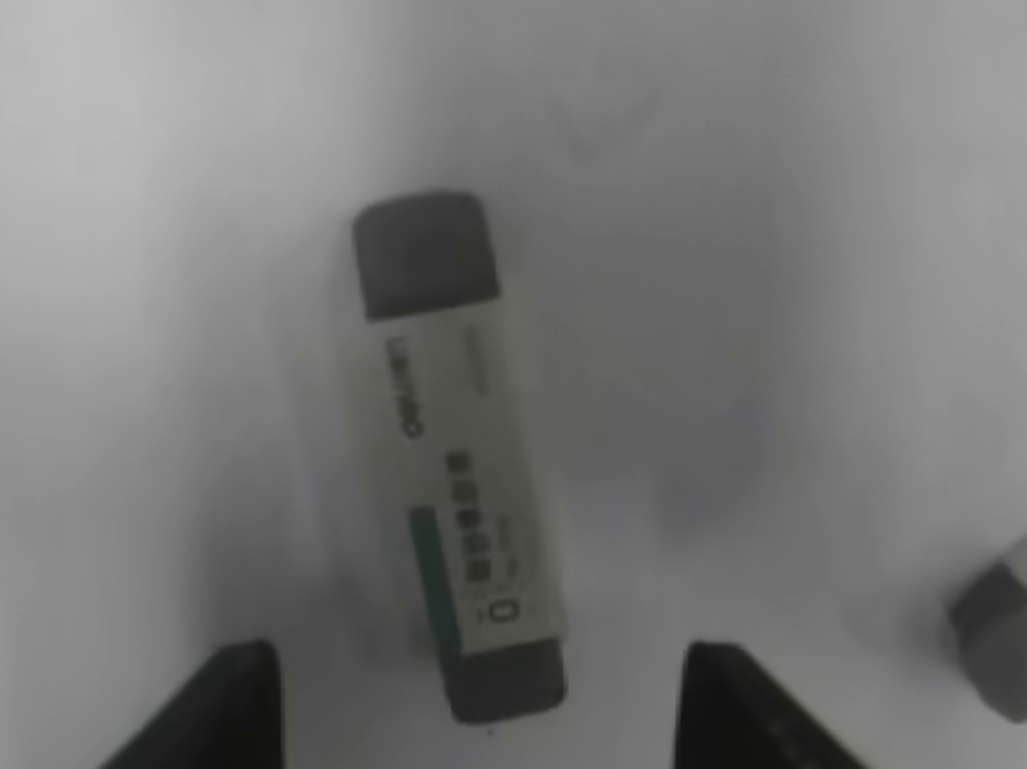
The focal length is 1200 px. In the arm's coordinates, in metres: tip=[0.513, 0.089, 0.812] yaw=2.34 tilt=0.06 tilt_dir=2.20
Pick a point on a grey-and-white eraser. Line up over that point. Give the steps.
Grey-and-white eraser: pixel (457, 457)
Where the gripper would land: (458, 594)
Error right in the image ≈ 0.000 m
Error up in the image ≈ 0.018 m
Image right, in the arm's axes = (cos(yaw), sin(yaw)) = (cos(2.34), sin(2.34)) = (-0.696, 0.718)
Image up, in the arm's axes = (-sin(yaw), cos(yaw)) = (-0.718, -0.696)
Move = error right × image right + error up × image up = 0.000 × (-0.696, 0.718) + 0.018 × (-0.718, -0.696) = (-0.013, -0.013) m
Goal = tip + move = (0.513, 0.089) + (-0.013, -0.013) = (0.500, 0.076) m
Length of the move = √((-0.013)² + (-0.013)²) = 0.018 m
Lined up before moving (within 0.02 m)? 0.018 < 0.02, so yes
